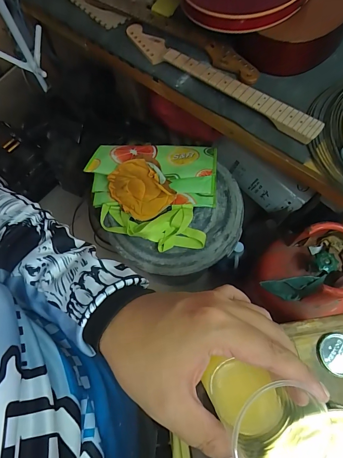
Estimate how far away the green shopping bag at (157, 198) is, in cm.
83.0
